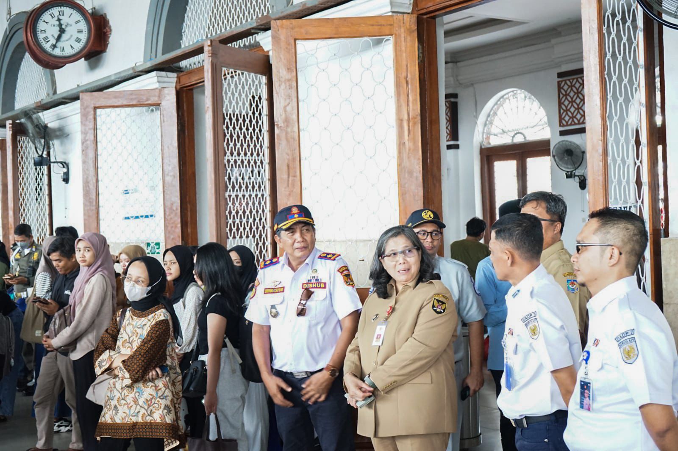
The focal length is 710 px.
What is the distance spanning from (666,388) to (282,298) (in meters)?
1.82

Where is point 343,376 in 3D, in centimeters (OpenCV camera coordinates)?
(2, 66, 311)

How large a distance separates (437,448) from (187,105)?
15.5 ft

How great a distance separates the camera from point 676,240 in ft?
10.2

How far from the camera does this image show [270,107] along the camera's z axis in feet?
17.6

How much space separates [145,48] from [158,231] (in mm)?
1763

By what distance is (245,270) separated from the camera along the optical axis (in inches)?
163

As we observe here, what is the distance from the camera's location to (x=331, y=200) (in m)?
4.59

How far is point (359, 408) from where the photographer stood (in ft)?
8.89

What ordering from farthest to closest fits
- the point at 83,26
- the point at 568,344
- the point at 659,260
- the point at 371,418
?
the point at 83,26, the point at 659,260, the point at 371,418, the point at 568,344

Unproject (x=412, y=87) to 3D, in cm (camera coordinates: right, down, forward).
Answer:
(44, -82, 423)

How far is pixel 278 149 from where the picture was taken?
4.47 meters

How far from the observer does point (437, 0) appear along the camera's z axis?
4.19 m

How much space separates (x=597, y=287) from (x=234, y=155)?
392 cm

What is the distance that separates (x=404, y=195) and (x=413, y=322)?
1.70 meters

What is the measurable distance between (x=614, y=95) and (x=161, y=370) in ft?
16.9

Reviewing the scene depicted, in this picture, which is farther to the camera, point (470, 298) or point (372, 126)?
point (372, 126)

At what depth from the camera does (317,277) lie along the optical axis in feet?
10.5

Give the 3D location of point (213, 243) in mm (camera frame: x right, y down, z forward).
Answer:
(-670, 96, 3787)

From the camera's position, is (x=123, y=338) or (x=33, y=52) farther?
(x=33, y=52)

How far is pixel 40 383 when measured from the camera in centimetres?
442

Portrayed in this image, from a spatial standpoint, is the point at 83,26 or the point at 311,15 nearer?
the point at 311,15

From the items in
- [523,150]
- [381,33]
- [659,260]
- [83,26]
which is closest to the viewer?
[659,260]
